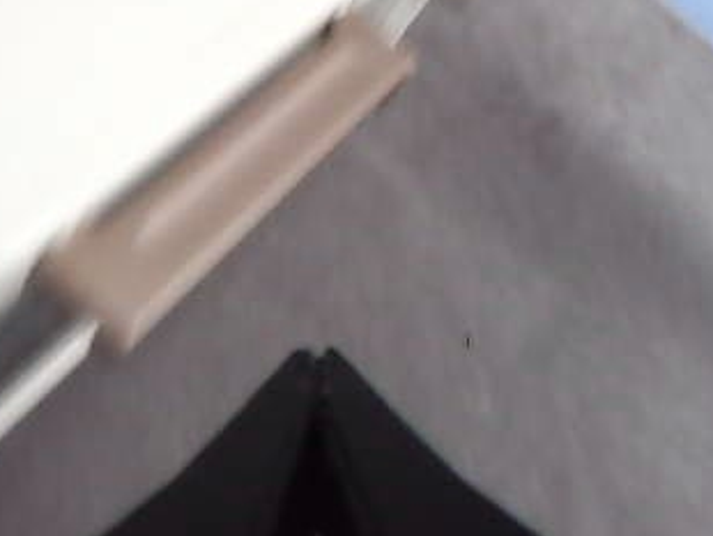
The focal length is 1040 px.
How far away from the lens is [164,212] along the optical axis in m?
0.247

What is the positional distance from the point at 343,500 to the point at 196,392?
0.354m

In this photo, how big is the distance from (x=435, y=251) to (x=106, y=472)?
213 millimetres

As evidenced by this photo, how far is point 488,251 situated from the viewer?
565 mm

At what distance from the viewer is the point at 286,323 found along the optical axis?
0.483 m

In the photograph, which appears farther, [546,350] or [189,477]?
[546,350]

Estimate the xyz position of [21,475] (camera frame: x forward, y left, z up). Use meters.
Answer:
(0.396, 0.125, -0.077)

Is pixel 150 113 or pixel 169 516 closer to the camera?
pixel 169 516

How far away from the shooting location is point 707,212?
671 millimetres

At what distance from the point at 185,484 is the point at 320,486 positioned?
0.072 feet

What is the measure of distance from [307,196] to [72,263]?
0.298 metres

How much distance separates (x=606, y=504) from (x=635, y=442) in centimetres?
4.4

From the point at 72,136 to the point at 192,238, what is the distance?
0.127ft

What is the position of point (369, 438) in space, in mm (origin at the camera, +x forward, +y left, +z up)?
(106, -1, -17)

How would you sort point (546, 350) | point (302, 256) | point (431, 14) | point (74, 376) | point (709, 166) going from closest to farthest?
1. point (74, 376)
2. point (302, 256)
3. point (546, 350)
4. point (431, 14)
5. point (709, 166)

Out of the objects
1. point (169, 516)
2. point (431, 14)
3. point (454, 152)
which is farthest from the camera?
point (431, 14)

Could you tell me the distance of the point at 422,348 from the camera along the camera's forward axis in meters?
0.513

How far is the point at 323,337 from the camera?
0.488 metres

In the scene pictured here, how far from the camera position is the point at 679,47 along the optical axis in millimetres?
751

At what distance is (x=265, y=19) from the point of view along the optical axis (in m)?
0.269

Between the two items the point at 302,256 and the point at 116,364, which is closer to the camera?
the point at 116,364

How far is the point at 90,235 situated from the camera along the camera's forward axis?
0.235m

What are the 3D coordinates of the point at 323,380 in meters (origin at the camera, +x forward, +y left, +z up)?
(0.121, 0.004, -0.013)
